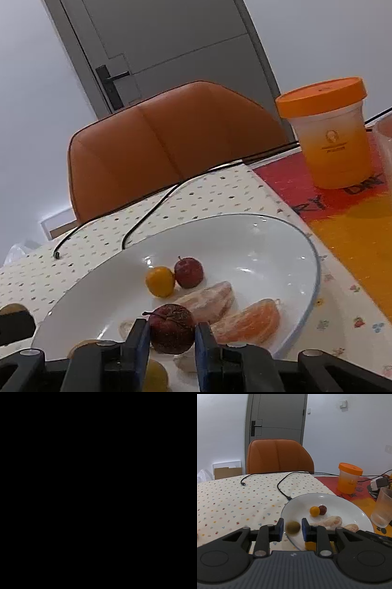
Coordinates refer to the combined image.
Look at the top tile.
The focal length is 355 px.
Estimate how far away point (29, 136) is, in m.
1.61
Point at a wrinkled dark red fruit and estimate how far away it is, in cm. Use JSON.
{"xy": [172, 328], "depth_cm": 13.4}
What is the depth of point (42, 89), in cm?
152.3
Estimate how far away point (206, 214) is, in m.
0.42
